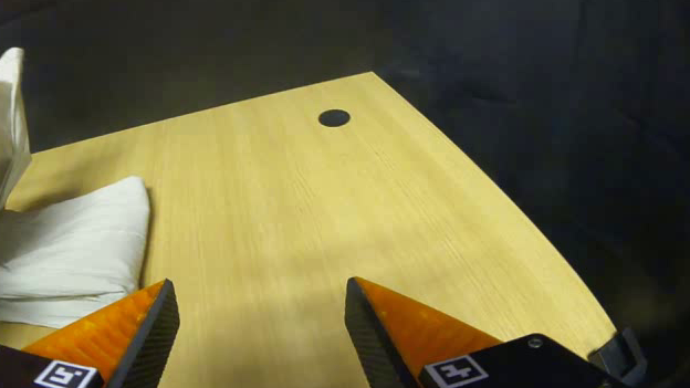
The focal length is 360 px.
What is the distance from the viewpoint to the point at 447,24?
60.8cm

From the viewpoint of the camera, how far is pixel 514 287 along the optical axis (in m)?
0.321

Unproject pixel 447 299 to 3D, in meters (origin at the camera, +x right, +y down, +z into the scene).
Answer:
(0.104, 0.117, 0.326)

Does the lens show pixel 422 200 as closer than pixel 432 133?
Yes

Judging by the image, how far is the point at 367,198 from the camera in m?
0.441

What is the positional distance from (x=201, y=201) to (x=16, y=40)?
0.457m

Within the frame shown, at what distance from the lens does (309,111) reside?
604 millimetres

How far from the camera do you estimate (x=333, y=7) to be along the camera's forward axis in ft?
1.751

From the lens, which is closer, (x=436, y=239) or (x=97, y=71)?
(x=436, y=239)

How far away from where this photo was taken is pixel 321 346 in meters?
0.302

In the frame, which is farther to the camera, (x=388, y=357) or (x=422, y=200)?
(x=422, y=200)

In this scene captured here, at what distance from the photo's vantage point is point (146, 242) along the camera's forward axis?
1.303 ft

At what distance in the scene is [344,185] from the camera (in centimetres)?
46.3

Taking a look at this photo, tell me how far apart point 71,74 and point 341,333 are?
2.021ft

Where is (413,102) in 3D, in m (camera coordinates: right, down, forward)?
(0.159, -0.224, 0.764)

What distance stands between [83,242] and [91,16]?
15.72 inches

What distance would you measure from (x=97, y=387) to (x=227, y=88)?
633mm
